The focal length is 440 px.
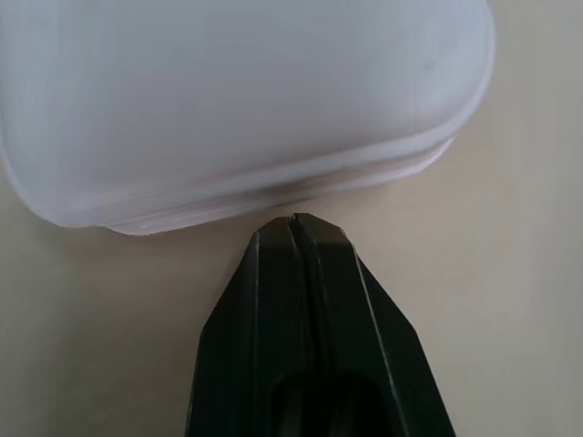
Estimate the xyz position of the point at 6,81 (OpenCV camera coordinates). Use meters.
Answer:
(-0.056, -0.027, 0.082)

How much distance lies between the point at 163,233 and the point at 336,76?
47 mm

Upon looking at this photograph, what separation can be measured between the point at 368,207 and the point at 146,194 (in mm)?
45

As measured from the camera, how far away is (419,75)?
3.27 inches

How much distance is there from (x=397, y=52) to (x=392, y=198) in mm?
29

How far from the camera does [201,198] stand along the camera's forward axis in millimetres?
79

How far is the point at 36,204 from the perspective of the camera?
82mm

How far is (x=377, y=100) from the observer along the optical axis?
0.081 m

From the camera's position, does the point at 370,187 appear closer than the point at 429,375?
No

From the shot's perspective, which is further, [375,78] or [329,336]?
[375,78]

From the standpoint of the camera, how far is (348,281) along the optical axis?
0.216 ft

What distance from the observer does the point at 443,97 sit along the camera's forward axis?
0.277 feet

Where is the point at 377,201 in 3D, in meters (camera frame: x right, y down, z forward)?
(0.018, -0.004, 0.093)

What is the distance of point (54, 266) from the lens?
0.294 ft

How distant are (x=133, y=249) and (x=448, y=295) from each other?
67mm

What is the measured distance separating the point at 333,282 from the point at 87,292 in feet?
0.178

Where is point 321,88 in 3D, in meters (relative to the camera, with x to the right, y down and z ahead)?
(0.006, -0.024, 0.081)

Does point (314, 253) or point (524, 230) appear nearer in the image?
point (314, 253)

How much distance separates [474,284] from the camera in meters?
0.096

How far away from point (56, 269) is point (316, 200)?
56mm

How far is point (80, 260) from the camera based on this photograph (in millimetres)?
90
